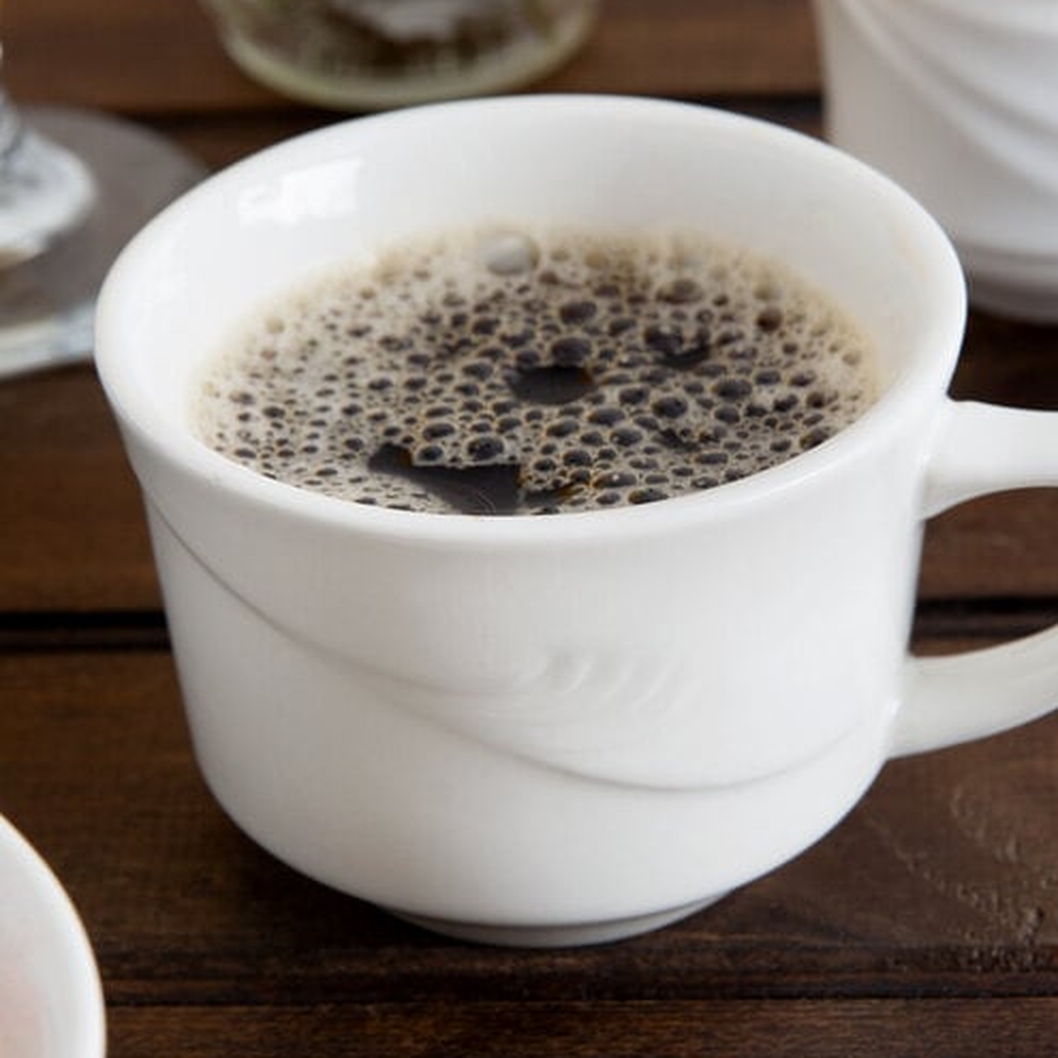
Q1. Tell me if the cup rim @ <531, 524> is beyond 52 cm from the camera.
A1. No

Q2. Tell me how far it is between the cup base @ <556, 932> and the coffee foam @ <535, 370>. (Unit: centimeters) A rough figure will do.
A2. Around 7 cm

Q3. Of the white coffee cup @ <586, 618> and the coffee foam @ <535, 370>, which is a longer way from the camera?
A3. The coffee foam

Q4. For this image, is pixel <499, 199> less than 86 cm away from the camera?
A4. Yes

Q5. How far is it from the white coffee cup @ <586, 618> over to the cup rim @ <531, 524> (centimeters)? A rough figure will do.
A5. Around 1 cm

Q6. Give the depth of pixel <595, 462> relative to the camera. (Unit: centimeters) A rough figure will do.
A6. Around 37 cm

